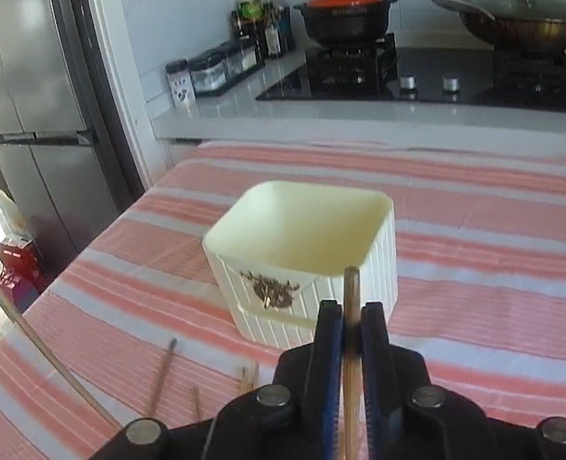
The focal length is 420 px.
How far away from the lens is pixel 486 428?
0.061 meters

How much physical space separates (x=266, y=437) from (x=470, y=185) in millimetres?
600

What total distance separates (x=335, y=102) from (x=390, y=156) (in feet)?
0.617

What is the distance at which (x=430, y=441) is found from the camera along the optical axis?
0.218 feet

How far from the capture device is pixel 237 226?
0.436 metres

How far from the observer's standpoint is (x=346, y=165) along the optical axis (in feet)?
2.309

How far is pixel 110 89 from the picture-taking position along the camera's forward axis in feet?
2.817

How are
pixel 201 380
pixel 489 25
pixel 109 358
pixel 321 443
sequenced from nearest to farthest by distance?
pixel 321 443 → pixel 201 380 → pixel 109 358 → pixel 489 25

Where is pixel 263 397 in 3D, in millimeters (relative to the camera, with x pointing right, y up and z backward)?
(-4, -33, -78)

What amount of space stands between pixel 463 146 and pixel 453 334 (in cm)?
38.8

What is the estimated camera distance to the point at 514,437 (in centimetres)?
6.1

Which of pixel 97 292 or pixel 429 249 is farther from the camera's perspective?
pixel 97 292

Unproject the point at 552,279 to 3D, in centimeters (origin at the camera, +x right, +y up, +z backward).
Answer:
(30.1, -6.2, -40.4)

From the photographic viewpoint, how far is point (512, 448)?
59mm

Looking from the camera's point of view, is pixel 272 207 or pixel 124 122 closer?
pixel 272 207

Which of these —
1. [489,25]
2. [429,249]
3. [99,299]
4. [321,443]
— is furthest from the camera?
[489,25]

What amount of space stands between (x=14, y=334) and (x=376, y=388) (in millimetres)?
617

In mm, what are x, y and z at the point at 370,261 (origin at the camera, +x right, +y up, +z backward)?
(72, -27, -342)

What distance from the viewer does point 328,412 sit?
0.075 meters

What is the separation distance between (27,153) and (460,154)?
4.394 feet

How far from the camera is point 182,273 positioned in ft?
1.827

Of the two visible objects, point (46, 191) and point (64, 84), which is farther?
point (46, 191)

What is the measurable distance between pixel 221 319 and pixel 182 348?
5.8 centimetres
